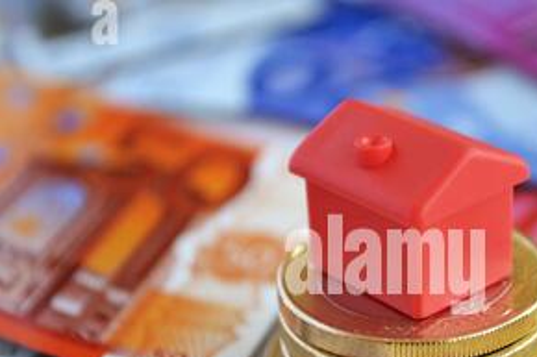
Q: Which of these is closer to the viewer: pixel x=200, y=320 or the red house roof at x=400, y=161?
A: red house roof at x=400, y=161
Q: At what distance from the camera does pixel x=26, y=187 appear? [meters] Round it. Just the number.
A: 0.20
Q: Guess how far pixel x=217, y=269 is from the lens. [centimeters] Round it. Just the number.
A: 19
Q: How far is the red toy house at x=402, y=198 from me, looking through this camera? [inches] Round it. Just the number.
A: 6
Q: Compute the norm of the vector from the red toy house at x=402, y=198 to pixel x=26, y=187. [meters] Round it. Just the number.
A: 0.07
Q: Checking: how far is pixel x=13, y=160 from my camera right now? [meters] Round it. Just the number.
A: 0.21
